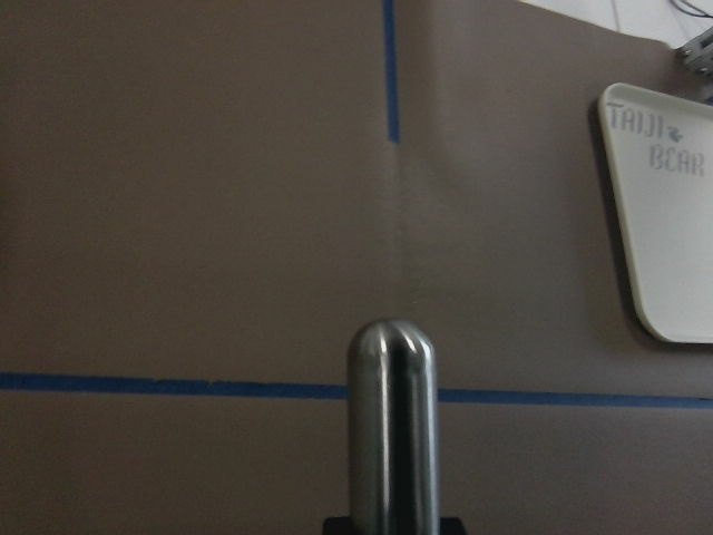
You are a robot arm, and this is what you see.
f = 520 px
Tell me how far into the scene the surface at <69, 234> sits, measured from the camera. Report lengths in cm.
32.8
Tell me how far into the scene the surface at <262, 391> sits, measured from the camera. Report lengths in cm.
34.3
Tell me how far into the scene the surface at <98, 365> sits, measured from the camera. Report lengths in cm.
31.5
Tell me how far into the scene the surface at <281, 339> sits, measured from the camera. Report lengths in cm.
35.6
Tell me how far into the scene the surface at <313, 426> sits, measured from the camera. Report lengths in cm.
34.9
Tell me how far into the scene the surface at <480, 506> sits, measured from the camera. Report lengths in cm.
37.3
